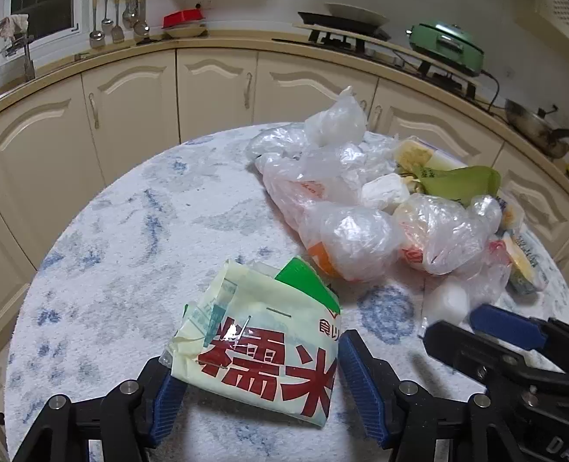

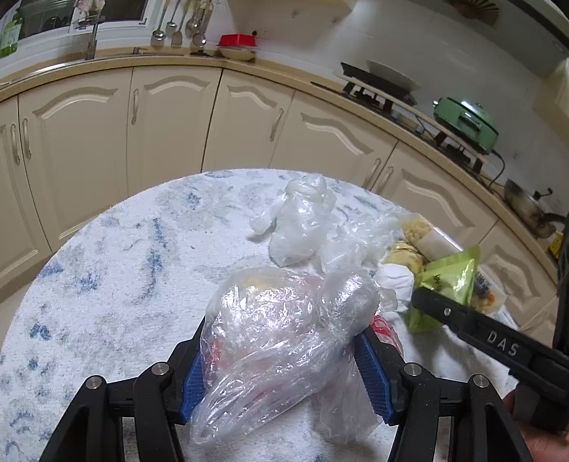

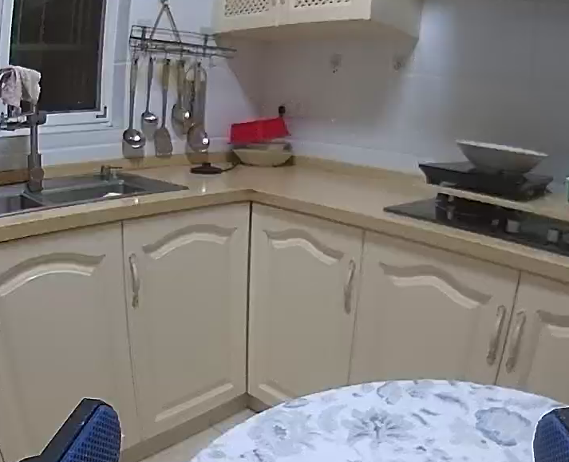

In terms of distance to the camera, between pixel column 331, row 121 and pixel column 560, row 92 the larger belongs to pixel column 331, row 121.
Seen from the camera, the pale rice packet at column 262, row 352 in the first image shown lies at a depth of 9.9 cm.
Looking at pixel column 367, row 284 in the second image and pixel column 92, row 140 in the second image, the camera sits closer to pixel column 367, row 284 in the second image.
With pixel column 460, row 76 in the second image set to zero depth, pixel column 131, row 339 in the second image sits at -65.5 cm.
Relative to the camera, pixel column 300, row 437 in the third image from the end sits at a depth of 10.1 cm.
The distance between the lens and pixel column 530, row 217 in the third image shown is 110.9 cm.
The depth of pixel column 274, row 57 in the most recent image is 194.2 cm.
